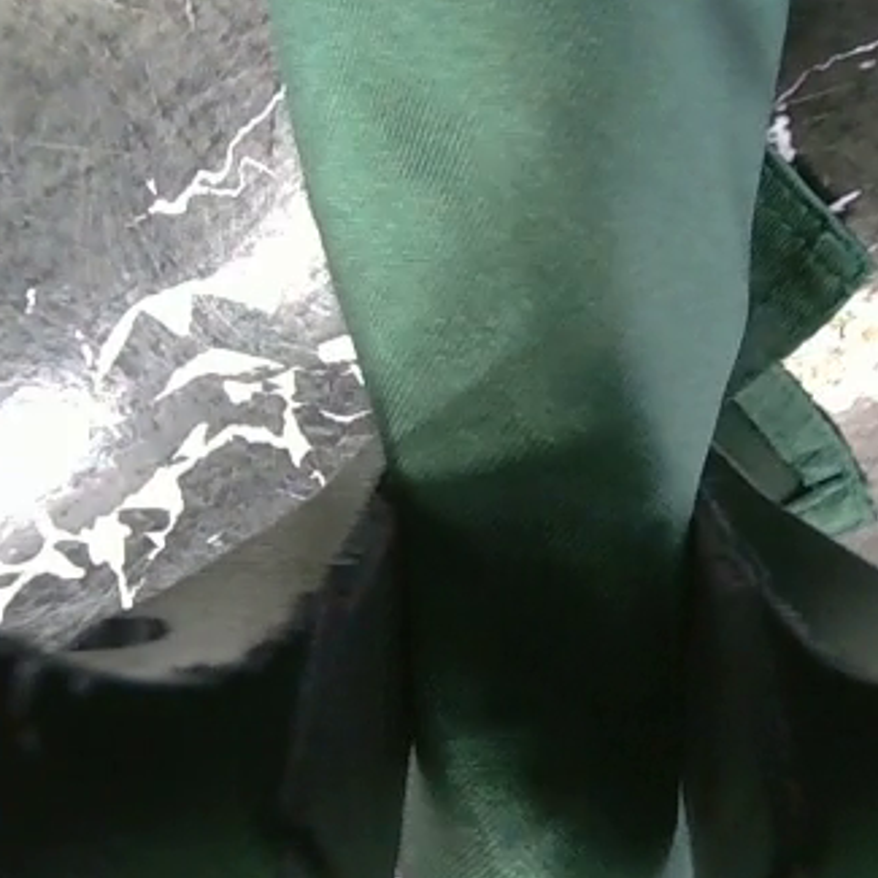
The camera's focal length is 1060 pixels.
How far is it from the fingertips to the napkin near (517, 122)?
roughly 6.2 centimeters
